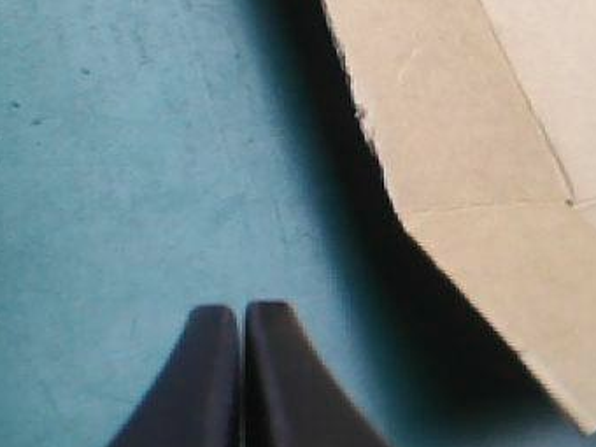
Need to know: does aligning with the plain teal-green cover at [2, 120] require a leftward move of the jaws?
Yes
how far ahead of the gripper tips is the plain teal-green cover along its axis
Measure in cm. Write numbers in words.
Twenty centimetres
